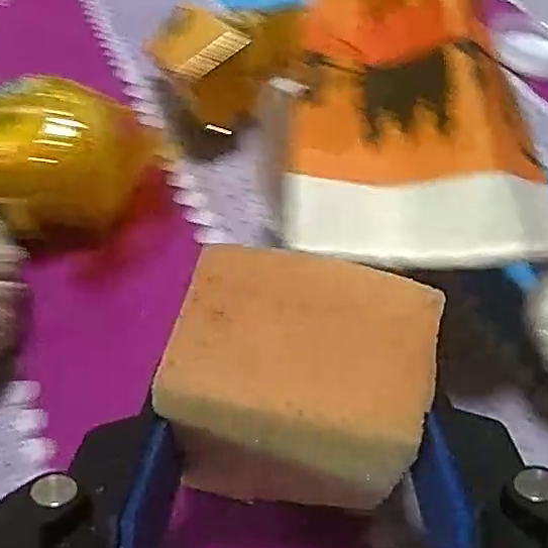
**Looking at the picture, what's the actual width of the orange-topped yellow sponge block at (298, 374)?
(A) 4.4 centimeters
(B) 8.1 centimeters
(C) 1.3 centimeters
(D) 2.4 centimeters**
A

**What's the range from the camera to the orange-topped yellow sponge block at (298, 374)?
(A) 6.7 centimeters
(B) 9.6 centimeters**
B

